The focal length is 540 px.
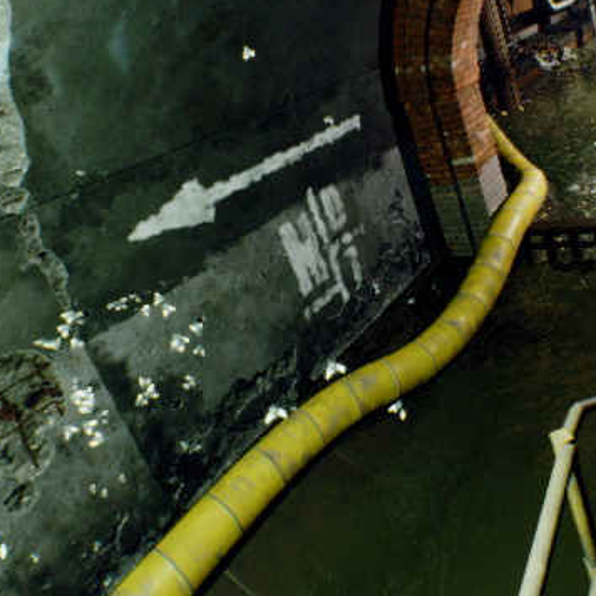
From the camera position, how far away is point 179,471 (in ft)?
14.5

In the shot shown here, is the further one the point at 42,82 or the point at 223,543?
the point at 223,543

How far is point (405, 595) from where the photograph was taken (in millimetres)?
3931

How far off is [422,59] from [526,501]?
15.0 ft

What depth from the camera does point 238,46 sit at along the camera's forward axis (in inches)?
163

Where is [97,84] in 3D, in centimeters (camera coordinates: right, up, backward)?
(-127, 139, -341)

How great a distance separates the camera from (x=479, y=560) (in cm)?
391

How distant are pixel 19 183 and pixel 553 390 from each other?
4.67 meters

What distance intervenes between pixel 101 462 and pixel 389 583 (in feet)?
6.94

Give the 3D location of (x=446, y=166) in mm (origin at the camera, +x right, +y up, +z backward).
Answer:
(1850, 1653, -6338)

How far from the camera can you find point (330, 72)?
5.19 m

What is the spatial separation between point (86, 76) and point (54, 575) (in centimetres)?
312

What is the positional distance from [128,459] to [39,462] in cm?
61

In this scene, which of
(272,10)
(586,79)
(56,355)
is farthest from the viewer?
(586,79)

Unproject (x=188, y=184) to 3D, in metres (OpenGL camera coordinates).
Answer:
(-0.85, 0.92, -4.24)

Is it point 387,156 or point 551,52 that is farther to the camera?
point 551,52

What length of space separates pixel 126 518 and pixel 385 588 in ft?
6.06

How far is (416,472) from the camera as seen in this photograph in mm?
4632

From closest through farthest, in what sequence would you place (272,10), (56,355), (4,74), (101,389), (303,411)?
(4,74), (56,355), (101,389), (272,10), (303,411)

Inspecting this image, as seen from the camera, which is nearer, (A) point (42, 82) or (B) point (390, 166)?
(A) point (42, 82)

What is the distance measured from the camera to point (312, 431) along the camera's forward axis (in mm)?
4679

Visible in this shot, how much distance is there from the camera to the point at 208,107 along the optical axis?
13.7ft

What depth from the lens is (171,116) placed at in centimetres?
396
